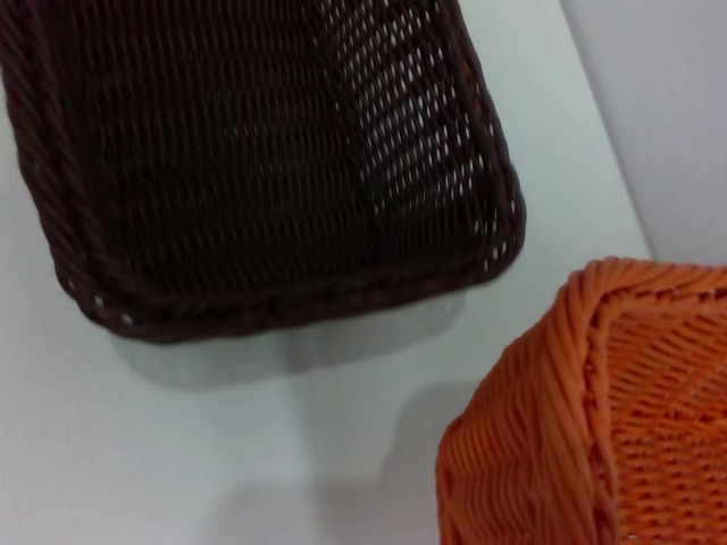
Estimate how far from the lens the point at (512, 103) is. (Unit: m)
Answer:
Relative to the camera, the point at (512, 103) sits at a depth of 0.498 m.
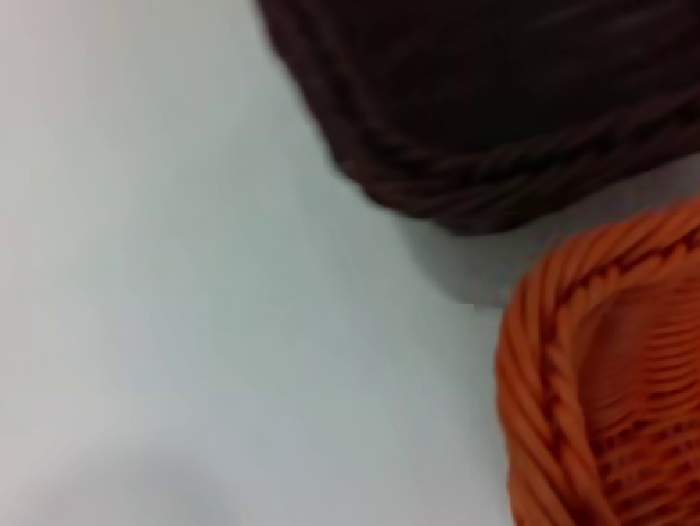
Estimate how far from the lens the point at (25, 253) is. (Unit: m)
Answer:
Relative to the camera, the point at (25, 253) sits at a depth of 0.297 m.
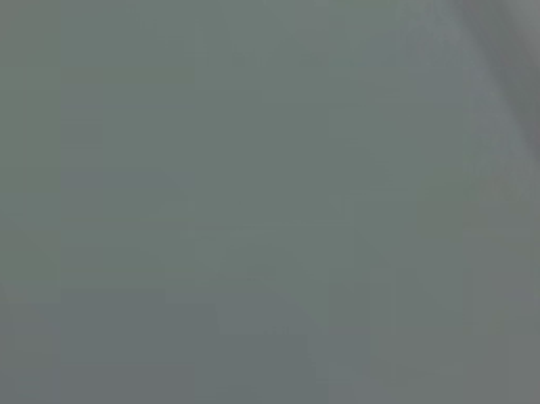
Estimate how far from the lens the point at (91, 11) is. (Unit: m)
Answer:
Relative to the camera, the point at (91, 11) sits at a depth of 0.480 m.
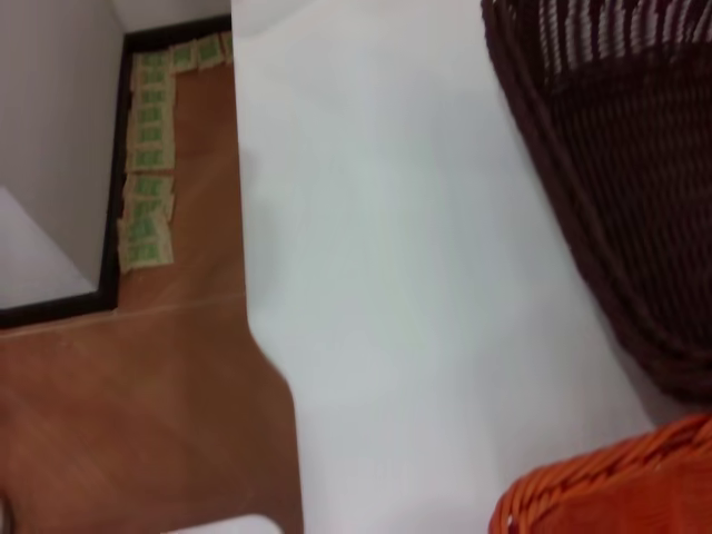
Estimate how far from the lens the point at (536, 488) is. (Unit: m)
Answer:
Relative to the camera, the point at (536, 488) sits at a depth of 0.251 m.
